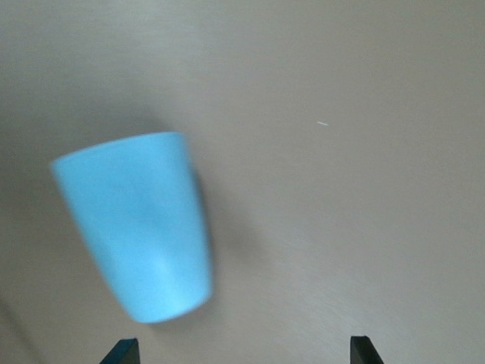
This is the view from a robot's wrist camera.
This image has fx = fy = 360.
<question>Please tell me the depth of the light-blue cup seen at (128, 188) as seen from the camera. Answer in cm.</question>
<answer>Estimated at 19.3 centimeters.</answer>
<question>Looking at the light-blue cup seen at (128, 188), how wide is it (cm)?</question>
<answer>I'd estimate 7.0 centimeters.</answer>
